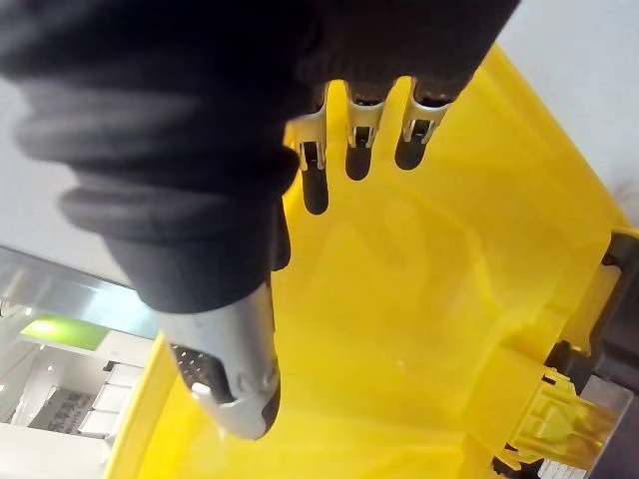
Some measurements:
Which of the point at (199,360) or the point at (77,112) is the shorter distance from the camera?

the point at (77,112)

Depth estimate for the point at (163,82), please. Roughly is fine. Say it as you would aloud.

four centimetres

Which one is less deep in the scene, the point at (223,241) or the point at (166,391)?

the point at (223,241)

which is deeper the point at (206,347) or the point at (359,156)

the point at (359,156)

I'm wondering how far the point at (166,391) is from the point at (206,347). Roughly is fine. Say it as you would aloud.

eleven centimetres

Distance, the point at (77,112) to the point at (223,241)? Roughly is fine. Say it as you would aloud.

three centimetres

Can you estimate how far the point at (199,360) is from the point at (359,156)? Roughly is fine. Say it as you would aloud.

thirteen centimetres

